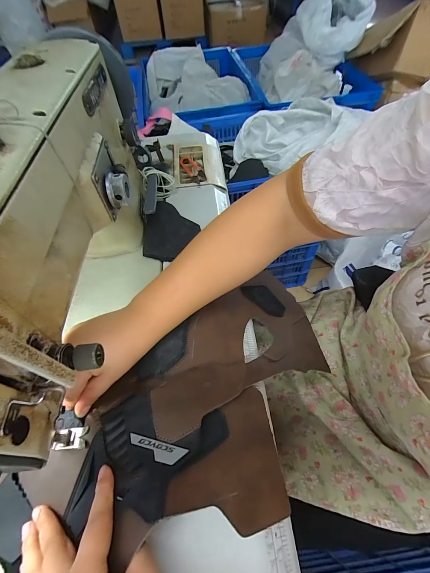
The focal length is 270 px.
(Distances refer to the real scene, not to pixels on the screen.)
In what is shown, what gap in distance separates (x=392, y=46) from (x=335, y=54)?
0.864 feet

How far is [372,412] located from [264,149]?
70.4 cm

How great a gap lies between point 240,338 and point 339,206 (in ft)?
0.621

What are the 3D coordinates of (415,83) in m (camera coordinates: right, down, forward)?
(0.905, -0.920, 1.214)

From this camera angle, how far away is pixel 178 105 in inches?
49.92

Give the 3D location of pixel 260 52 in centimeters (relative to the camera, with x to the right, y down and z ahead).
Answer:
(25.7, -130.8, 150.2)

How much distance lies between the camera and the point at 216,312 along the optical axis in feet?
1.166

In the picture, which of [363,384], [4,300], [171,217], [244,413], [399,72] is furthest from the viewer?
[399,72]

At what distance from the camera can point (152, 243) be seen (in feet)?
1.382

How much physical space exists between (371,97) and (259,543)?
1619 millimetres

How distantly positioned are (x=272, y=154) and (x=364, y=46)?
1.101m

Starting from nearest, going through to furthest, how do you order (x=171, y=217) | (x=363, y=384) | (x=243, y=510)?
(x=243, y=510), (x=363, y=384), (x=171, y=217)

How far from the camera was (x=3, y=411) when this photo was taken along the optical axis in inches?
6.11

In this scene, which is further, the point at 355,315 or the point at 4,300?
the point at 355,315

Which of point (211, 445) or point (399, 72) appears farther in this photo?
point (399, 72)

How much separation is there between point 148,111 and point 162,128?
2.328 ft

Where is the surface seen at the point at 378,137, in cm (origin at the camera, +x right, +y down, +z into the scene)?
(13.1, -12.0, 21.6)

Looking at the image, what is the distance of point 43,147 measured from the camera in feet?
0.676

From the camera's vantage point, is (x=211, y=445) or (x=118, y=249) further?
(x=118, y=249)

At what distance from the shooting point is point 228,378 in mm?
300

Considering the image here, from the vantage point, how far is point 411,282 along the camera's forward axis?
0.820 feet

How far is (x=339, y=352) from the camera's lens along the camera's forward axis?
439 millimetres

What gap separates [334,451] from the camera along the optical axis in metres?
0.403
